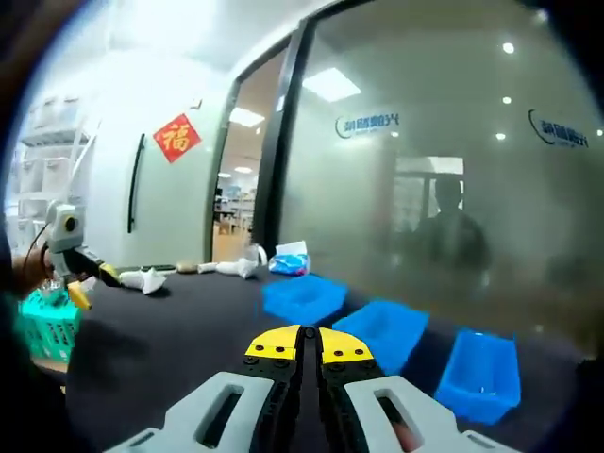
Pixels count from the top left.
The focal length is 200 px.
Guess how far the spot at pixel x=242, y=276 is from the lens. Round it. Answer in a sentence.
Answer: The spot at pixel x=242, y=276 has a depth from the camera of 57 centimetres.
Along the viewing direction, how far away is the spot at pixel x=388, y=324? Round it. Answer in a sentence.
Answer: The camera is separated from the spot at pixel x=388, y=324 by 35 centimetres.
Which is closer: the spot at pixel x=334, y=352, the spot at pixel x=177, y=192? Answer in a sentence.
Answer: In the comparison between the spot at pixel x=334, y=352 and the spot at pixel x=177, y=192, the closer to the camera is the spot at pixel x=334, y=352.
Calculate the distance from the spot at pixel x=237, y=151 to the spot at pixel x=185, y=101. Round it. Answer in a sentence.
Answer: The distance of the spot at pixel x=237, y=151 from the spot at pixel x=185, y=101 is about 72 centimetres.
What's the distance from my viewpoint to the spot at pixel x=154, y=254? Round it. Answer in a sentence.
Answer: The spot at pixel x=154, y=254 is at a depth of 127 centimetres.
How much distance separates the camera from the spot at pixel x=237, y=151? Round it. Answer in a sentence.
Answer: The spot at pixel x=237, y=151 appears at a camera distance of 147 centimetres.
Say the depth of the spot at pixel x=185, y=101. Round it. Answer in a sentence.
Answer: The spot at pixel x=185, y=101 lies at roughly 118 centimetres from the camera.
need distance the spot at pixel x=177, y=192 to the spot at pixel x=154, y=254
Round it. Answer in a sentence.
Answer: Going straight from the spot at pixel x=177, y=192 to the spot at pixel x=154, y=254 covers 55 centimetres.
